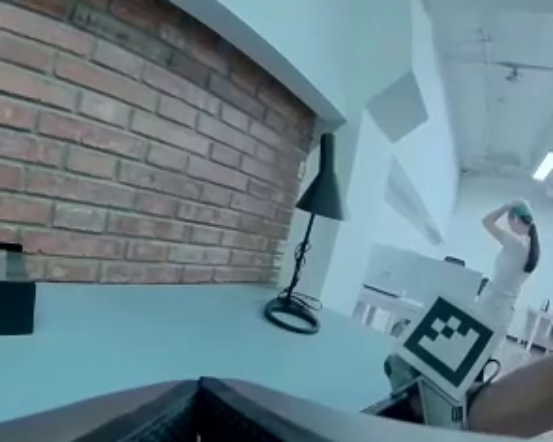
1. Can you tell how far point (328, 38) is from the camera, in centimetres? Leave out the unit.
87.8
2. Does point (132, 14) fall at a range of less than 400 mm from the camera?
no
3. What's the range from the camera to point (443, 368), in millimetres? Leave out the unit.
179
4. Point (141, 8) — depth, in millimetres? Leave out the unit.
498
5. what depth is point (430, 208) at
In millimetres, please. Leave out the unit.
2881
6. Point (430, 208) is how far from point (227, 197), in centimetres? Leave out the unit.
269.5
